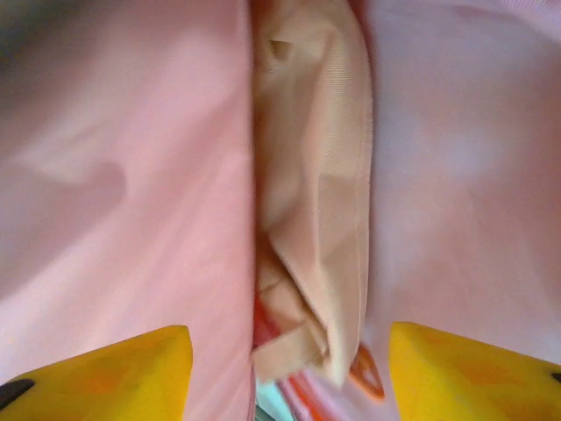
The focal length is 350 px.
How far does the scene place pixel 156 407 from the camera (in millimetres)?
72

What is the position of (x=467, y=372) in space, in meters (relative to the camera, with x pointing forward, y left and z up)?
(0.068, -0.037, -0.031)

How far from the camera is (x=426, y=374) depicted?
0.069 metres

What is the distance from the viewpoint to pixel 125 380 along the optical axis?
64 mm

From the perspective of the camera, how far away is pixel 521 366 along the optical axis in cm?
6.6

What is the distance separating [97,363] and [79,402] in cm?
1.4

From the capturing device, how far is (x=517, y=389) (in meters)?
0.059

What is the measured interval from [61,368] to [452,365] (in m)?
0.077

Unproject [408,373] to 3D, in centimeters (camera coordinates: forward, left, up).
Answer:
(8.0, -3.0, -3.7)

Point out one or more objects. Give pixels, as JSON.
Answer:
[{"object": "pale pencil case", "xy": [315, 175]}]

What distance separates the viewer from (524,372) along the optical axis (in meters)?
0.064

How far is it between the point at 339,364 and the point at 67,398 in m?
0.153

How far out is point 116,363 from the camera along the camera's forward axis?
7.1 centimetres

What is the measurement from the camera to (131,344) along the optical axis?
0.260 feet
